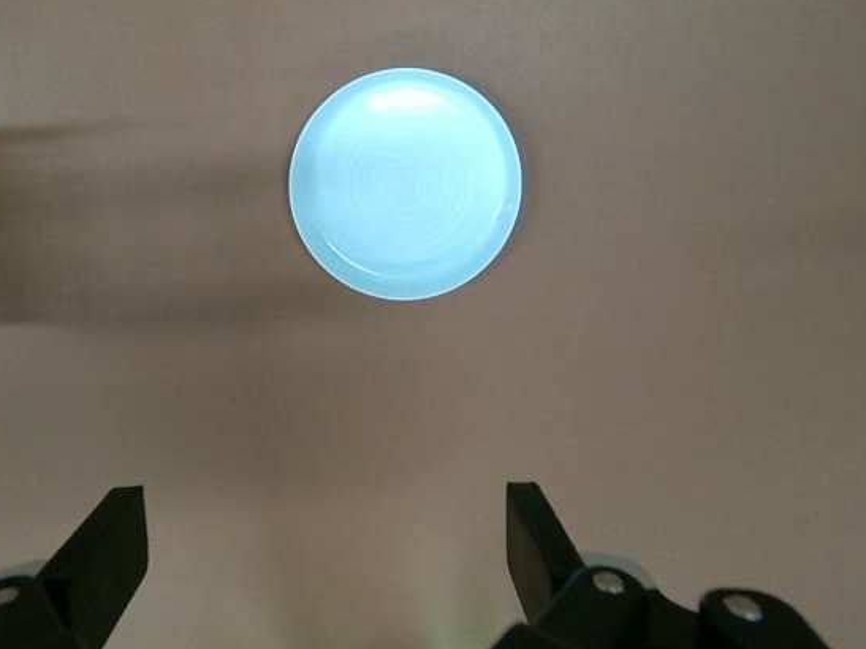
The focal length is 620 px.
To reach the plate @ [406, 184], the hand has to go right.
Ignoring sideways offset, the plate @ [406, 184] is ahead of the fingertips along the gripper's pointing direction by 353 mm.
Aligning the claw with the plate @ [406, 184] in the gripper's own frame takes 47 mm to the right and 92 mm up.
